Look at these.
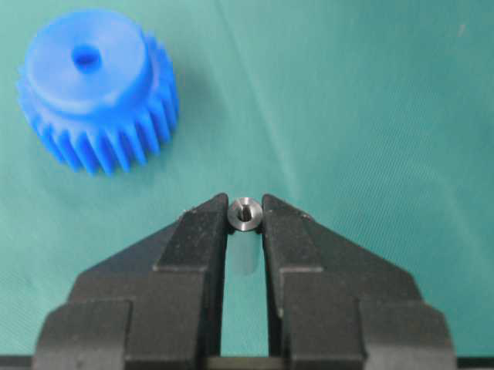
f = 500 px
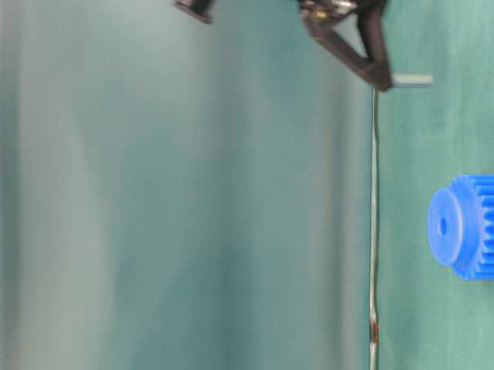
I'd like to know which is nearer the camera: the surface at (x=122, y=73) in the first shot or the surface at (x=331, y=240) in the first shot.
the surface at (x=331, y=240) in the first shot

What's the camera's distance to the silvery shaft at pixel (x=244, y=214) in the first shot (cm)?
14.4 cm

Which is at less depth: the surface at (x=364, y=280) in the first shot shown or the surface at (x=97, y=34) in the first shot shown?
the surface at (x=364, y=280) in the first shot shown

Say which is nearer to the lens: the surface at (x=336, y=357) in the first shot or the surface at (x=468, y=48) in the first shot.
the surface at (x=336, y=357) in the first shot

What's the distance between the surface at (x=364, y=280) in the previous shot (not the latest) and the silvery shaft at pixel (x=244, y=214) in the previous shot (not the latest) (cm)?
5.7 cm

